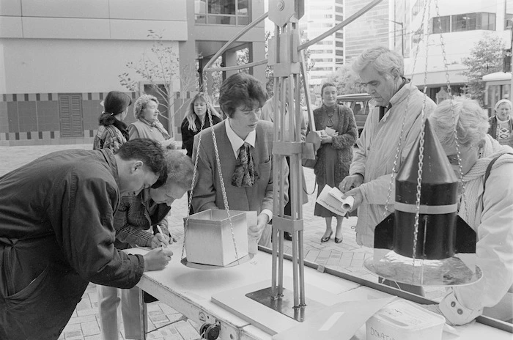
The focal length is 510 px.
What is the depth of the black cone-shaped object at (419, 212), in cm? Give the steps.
Edges: (426, 119), (457, 285)
Real size ~ 34.9 cm
Apparent size = sqrt((457 - 426)**2 + (285 - 119)**2) = 169 px
Distance from the camera = focal length * real size / apparent size = 510 * 34.9 / 169 = 105.3 cm
